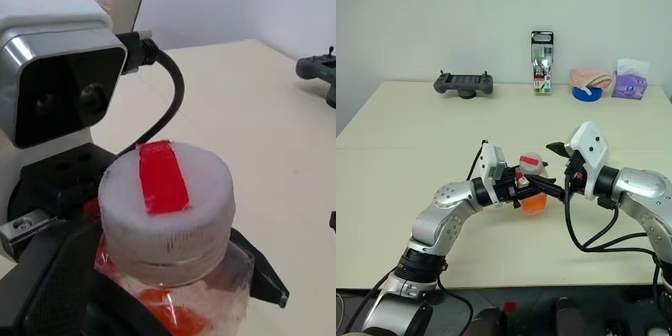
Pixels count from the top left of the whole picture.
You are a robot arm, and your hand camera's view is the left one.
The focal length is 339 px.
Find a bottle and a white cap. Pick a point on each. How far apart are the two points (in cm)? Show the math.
Bottle: at (171, 278), depth ≈ 9.7 cm
White cap: at (166, 209), depth ≈ 8.9 cm
Gap across the image ≈ 2.0 cm
Depth gap = 9.7 - 8.9 = 0.8 cm
Straight-line distance = √(gap across the image² + depth gap²) = √(2.0² + 0.8²) = 2.2 cm
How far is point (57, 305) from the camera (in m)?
0.069
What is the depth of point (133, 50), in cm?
14.3
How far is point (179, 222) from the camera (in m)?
0.086
